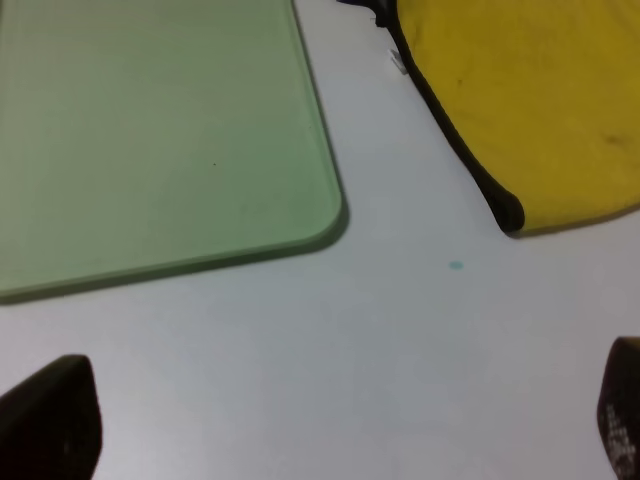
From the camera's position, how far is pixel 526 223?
16.34 inches

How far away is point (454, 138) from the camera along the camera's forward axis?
0.462 m

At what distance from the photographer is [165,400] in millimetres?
369

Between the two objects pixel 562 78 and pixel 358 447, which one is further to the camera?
pixel 562 78

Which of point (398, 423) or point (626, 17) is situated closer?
point (398, 423)

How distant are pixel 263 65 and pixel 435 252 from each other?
0.222 metres

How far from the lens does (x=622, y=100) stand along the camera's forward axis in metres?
0.476

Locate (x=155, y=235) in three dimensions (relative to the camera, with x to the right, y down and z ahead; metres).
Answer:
(-0.114, -0.001, 0.427)

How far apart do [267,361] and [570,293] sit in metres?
0.199

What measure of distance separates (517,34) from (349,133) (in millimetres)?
173

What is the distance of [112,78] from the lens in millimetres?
511

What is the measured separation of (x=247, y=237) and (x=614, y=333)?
9.60 inches

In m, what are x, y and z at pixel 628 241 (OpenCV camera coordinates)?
(0.208, 0.004, 0.413)

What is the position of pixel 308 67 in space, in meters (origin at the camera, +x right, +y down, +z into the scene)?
(-0.009, -0.142, 0.514)

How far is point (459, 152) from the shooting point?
1.501 ft

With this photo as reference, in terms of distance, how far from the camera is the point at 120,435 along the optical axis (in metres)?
0.359

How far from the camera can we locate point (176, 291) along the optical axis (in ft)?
1.340

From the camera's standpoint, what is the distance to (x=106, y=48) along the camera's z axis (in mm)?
530

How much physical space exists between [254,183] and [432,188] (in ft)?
0.429

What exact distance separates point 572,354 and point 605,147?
0.549 ft
